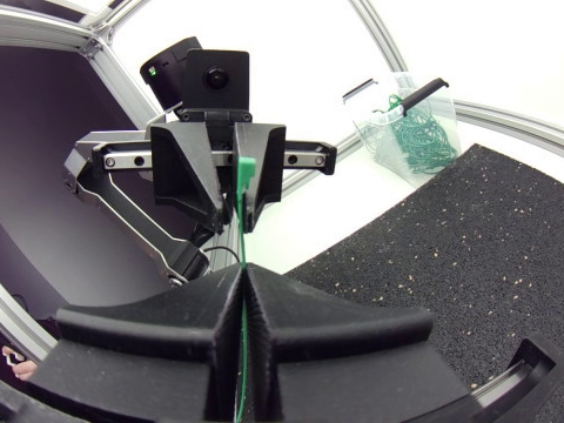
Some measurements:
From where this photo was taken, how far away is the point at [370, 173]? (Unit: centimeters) Depth: 63.5 centimeters.
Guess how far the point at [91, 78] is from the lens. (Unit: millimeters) The depth is 2003 millimeters.
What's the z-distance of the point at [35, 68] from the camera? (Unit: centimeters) It's about 127.4 centimeters away.
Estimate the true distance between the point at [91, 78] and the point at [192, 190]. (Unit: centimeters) My estimate is 299.8 centimeters.
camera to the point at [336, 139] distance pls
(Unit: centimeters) Close to 80.6 centimeters.
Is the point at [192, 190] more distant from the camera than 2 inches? Yep
